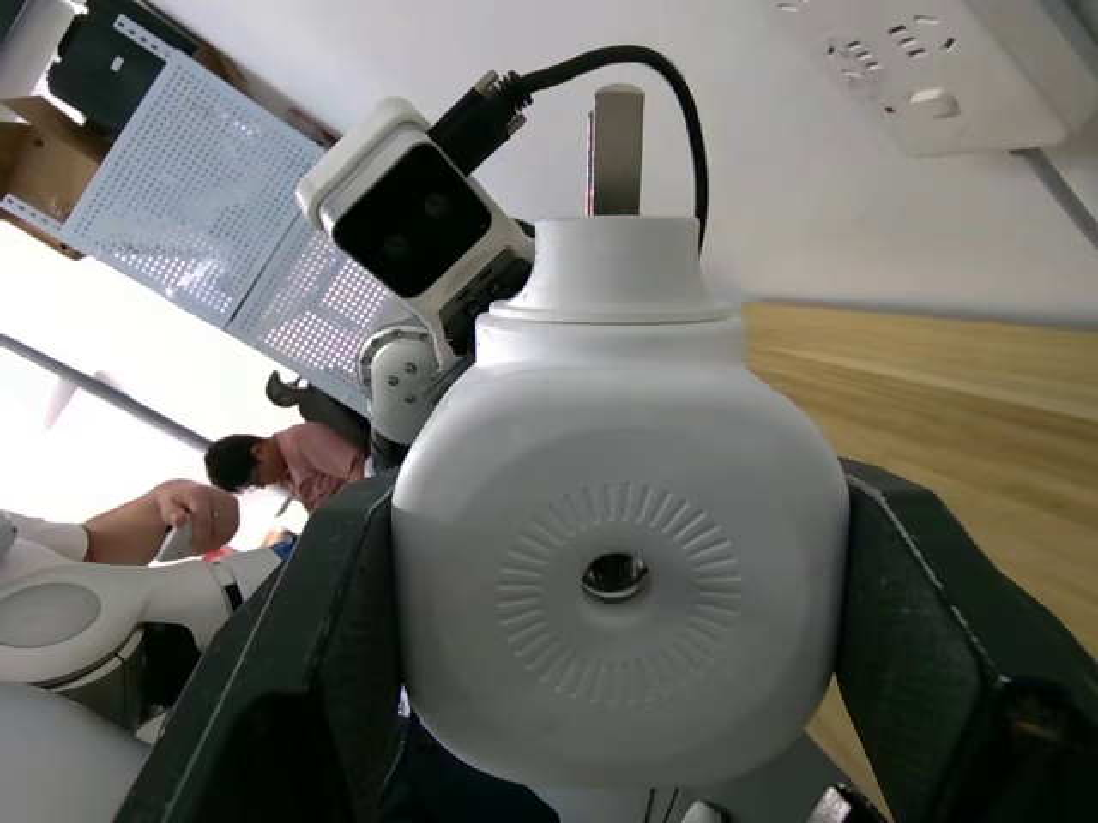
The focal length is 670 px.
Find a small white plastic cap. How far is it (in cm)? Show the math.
Pixel: (604, 270)
Endpoints: (610, 216), (610, 323)
Size in the image = 323 − 216 = 107 px
Physical size ≈ 1.3 cm
Distance = focal length × physical size / size in the image = 670 × 1.3 / 107 = 8.1 cm
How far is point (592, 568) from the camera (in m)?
0.08
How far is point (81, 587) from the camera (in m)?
0.31
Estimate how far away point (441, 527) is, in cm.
7.9
